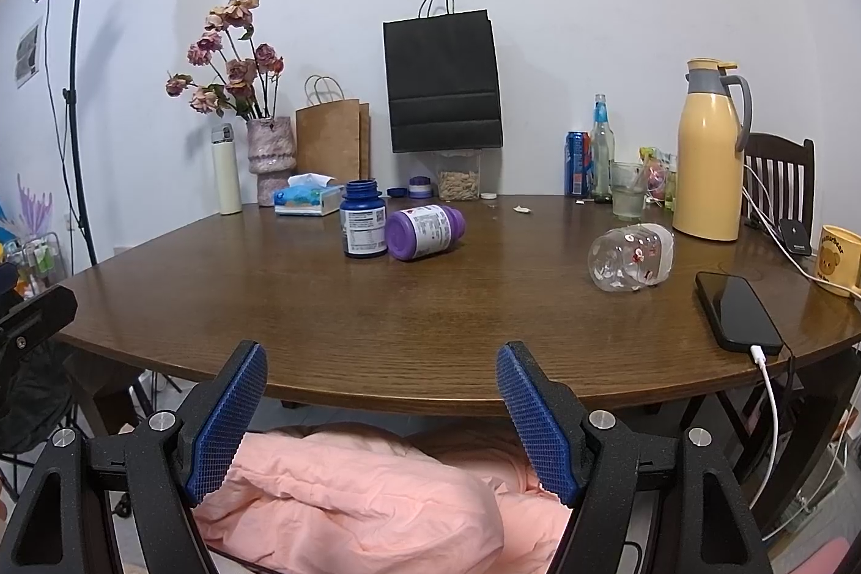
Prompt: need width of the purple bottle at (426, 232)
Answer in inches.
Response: 2.6 in

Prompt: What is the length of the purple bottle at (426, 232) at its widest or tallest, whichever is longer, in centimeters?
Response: 10.6 cm

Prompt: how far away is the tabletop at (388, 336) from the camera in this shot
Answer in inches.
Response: 11.9 in

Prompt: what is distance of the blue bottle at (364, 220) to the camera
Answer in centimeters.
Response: 48.5 cm

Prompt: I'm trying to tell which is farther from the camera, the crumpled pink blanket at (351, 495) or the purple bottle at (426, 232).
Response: The purple bottle

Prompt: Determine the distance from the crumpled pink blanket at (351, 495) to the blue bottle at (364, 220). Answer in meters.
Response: 0.340 m

